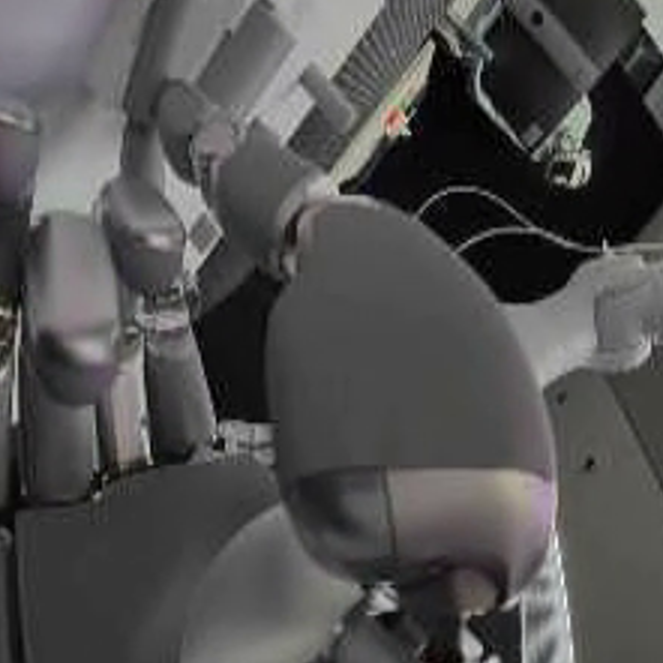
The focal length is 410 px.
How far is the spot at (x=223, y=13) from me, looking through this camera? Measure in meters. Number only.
0.116
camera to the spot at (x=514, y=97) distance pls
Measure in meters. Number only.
1.139
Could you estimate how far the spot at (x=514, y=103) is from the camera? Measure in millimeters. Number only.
1149
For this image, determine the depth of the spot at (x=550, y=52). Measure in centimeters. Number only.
99.4
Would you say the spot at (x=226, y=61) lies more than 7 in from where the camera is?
No
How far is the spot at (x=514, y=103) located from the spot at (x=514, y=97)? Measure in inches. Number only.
0.6
